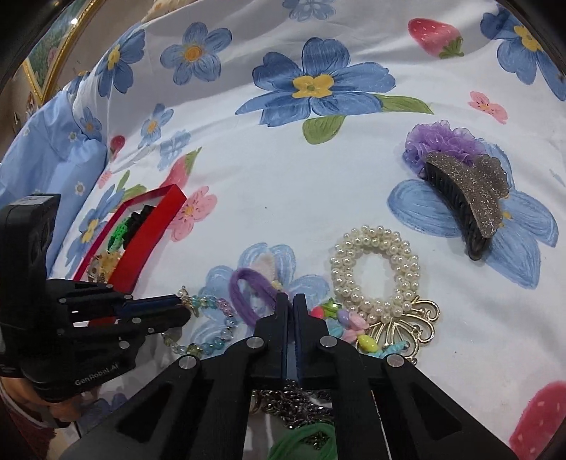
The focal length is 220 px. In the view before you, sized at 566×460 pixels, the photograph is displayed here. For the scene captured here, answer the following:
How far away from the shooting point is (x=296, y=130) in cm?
24.7

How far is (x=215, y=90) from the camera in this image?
38.1cm

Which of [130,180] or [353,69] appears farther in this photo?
[130,180]

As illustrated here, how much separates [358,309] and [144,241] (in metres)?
0.230

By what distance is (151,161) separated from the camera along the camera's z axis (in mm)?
423

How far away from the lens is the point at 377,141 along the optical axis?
20.1 cm

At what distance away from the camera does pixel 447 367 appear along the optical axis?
0.261 ft

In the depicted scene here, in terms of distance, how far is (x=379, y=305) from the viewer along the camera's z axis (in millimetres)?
111

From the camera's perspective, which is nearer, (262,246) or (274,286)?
(274,286)

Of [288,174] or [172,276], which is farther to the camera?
[288,174]

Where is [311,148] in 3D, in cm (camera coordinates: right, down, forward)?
(2.6, -10.2, 22.1)

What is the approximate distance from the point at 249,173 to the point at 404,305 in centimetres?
20.2

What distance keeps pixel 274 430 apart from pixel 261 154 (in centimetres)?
26.4

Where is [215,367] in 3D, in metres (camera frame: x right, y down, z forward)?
(-0.025, 0.044, 0.065)

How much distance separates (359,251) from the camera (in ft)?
0.447

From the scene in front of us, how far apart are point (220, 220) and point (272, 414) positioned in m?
0.172

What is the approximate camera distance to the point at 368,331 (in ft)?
0.348

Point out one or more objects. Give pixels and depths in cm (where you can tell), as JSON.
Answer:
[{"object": "pearl bracelet", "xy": [375, 269]}, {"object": "purple scrunchie", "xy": [439, 139], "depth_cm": 14.3}, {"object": "gold hair ornament", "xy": [417, 318], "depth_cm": 9.9}, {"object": "purple hair tie", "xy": [244, 294]}]
